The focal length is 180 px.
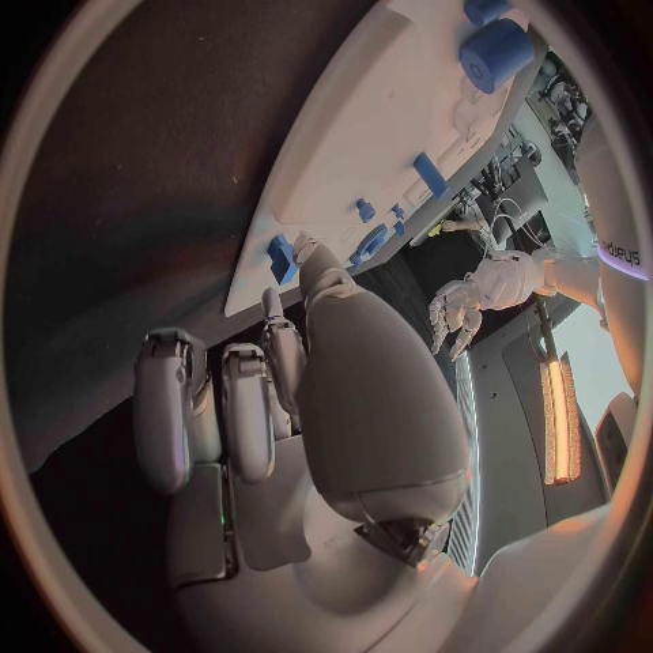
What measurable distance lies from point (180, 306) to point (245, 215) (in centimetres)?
7.5

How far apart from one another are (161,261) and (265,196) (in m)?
0.066

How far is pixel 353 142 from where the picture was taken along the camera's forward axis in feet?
0.245

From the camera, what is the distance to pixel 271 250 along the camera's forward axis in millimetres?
133

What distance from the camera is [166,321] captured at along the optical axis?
0.111m

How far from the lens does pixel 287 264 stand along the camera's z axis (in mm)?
123

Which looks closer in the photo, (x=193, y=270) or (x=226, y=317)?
(x=193, y=270)

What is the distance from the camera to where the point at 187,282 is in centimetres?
10.2

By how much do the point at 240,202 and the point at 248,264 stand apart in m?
0.049

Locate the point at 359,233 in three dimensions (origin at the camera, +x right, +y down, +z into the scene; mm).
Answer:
(54, -104, 244)

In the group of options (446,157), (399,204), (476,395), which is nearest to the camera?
(446,157)

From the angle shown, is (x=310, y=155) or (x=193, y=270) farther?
(x=193, y=270)

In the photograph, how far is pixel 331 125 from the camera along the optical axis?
0.061 m

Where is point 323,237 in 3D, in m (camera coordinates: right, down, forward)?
(0.002, -0.072, 0.180)

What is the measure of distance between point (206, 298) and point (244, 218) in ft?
0.219

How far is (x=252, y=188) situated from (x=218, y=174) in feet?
0.077

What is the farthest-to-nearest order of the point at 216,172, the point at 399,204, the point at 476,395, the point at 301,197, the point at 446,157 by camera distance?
the point at 476,395, the point at 399,204, the point at 446,157, the point at 301,197, the point at 216,172

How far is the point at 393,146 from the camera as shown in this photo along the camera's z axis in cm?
9.5

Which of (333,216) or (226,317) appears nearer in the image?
(333,216)

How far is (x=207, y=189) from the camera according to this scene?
0.222 ft

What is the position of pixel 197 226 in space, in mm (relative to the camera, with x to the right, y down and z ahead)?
(-65, -42, 79)

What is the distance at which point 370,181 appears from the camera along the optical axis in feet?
0.392

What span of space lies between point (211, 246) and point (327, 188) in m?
0.076
